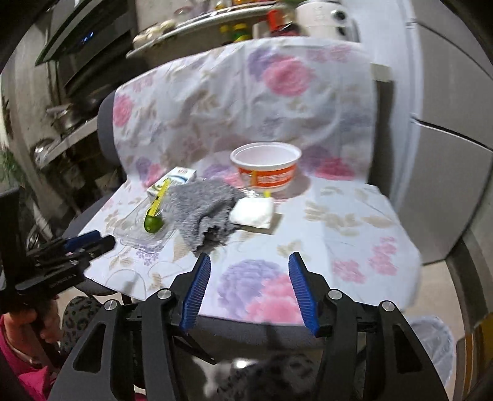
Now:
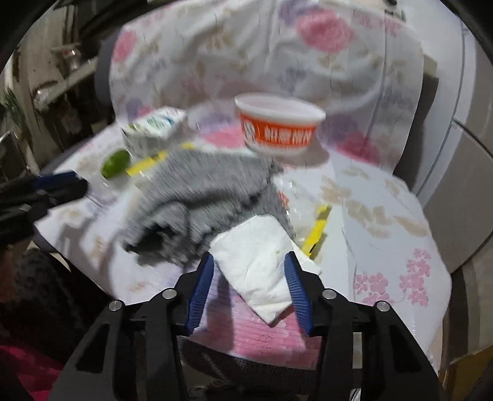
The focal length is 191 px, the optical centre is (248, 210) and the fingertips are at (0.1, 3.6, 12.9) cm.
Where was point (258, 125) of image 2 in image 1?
[252, 174]
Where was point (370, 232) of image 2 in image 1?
[344, 234]
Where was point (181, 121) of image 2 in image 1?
[191, 178]
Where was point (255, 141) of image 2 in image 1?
[252, 187]
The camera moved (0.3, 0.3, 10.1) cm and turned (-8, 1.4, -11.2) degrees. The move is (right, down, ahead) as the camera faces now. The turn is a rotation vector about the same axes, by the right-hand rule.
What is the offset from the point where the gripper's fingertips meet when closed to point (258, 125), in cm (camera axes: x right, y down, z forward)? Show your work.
Match in image 1: (252, 174)
Lens distortion: too large to triangulate
Depth by eye ≈ 24.4 cm
Right of the camera ≈ 1.4 cm
Down from the camera ≈ -11.7 cm
From the fingertips = (right, down, depth) - fingertips = (1.4, -11.7, 24.4) - (0.1, 3.6, 12.9) = (1.3, -15.3, 11.5) cm
Between the fingers? no
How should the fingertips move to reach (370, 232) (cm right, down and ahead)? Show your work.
Match in image 1: (344, 234)
Lens distortion: too large to triangulate
Depth by eye ≈ 17.2 cm
Right of the camera ≈ 13.1 cm
Down from the camera ≈ 2.4 cm
From the fingertips = (right, down, depth) - fingertips = (13.1, 2.4, 17.2) - (0.1, 3.6, 12.9) = (13.0, -1.2, 4.3) cm
Between the fingers? no
